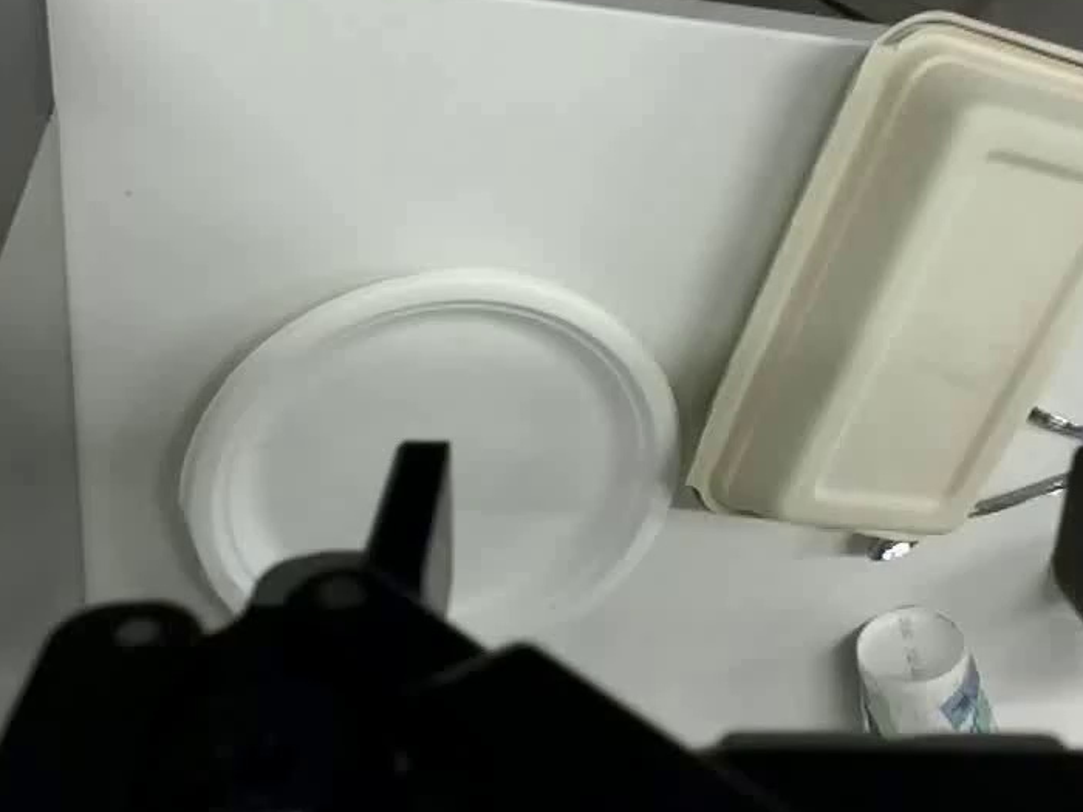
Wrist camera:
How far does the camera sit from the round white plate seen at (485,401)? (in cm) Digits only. 51.7
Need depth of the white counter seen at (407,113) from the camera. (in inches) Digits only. 17.4
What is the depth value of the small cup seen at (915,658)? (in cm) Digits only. 64.8
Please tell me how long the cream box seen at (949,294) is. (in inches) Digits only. 8.6
